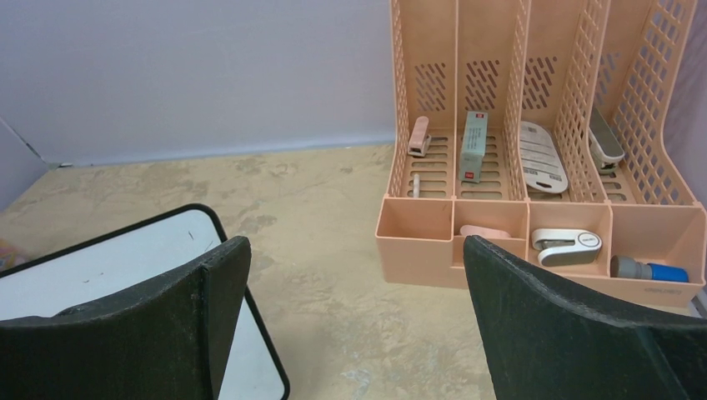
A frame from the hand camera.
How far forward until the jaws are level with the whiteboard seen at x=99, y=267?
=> 6.7cm
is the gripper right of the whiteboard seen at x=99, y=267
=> Yes
